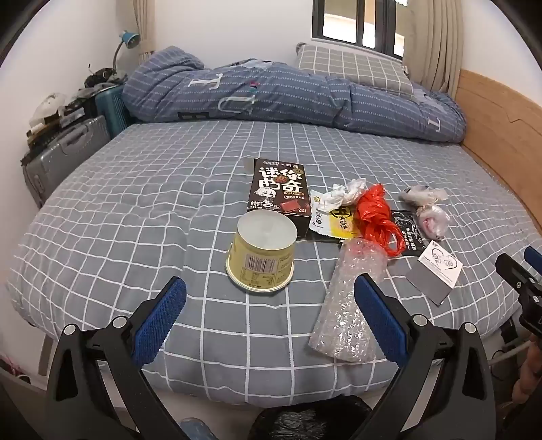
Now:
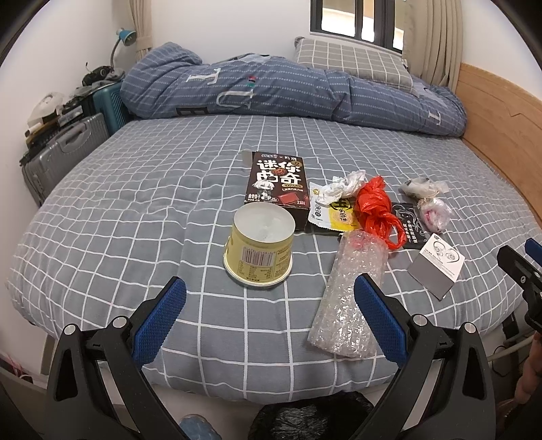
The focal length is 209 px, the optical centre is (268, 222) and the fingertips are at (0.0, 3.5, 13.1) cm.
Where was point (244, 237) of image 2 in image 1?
[247, 244]
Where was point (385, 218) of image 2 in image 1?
[385, 225]
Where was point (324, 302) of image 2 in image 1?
[324, 308]
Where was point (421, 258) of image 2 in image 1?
[420, 265]
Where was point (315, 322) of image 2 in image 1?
[316, 327]
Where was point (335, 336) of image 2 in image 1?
[336, 341]
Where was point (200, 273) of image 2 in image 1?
[202, 279]
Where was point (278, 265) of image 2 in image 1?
[280, 271]
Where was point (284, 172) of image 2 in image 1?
[285, 179]
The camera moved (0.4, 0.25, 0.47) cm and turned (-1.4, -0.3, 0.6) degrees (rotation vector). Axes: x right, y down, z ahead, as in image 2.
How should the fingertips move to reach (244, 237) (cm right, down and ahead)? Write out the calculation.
In image 1: (247, 244)
Lens distortion: small
Without the rotation = (247, 244) rotated by (1.4, 0.3, -0.6) degrees = (248, 239)
Parallax in x = 248 − 244 = 4 px, too small to triangulate
Estimated depth ≈ 20.0 cm
Right of the camera = (x − centre x) × depth / focal length = (244 − 268) × 20.0 / 209 = -2.3 cm
Down from the camera = (y − centre y) × depth / focal length = (237 − 222) × 20.0 / 209 = 1.4 cm
From the fingertips = (right, down, depth) − fingertips = (-2.3, 1.4, 20.0) − (0.0, 3.5, 13.1) = (-2.3, -2.1, 6.9) cm
Between the fingers? no
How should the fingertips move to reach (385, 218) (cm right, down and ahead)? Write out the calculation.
In image 1: (385, 225)
Lens distortion: too large to triangulate
Estimated depth ≈ 27.4 cm
Right of the camera ≈ 17.3 cm
Down from the camera ≈ -0.6 cm
From the fingertips = (right, down, depth) − fingertips = (17.3, -0.6, 27.4) − (0.0, 3.5, 13.1) = (17.3, -4.1, 14.3) cm
Between the fingers? no
